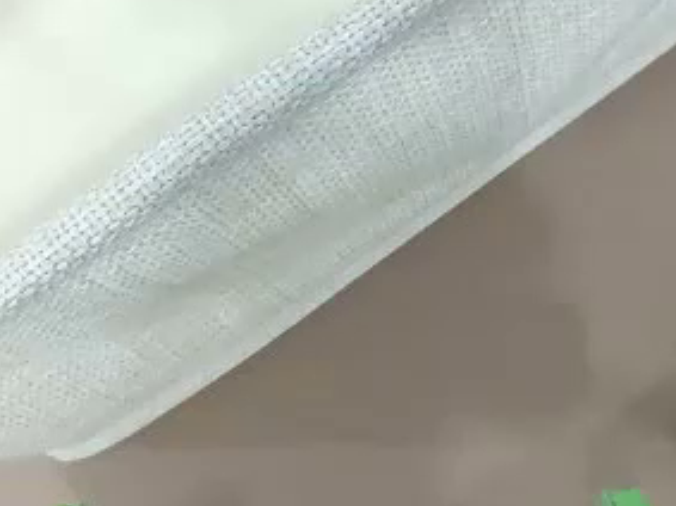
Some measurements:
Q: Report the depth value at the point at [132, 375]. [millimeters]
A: 188 millimeters
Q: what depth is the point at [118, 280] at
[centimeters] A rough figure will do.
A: 13 centimeters
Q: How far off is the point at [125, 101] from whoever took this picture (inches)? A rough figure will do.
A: 10 inches
